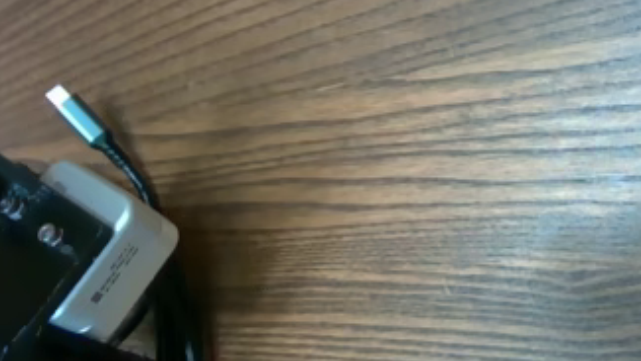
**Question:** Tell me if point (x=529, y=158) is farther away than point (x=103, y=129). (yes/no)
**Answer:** No

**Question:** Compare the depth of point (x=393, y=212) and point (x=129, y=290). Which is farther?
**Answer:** point (x=393, y=212)

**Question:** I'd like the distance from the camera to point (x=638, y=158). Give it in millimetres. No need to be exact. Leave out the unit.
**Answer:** 187

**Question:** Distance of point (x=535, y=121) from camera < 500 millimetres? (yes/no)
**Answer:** Yes

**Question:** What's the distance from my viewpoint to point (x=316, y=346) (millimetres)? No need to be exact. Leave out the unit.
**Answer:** 250

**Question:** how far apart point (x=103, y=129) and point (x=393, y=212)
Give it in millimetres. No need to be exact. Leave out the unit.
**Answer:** 146

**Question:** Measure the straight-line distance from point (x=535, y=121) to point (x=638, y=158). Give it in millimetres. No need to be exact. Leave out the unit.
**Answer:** 34

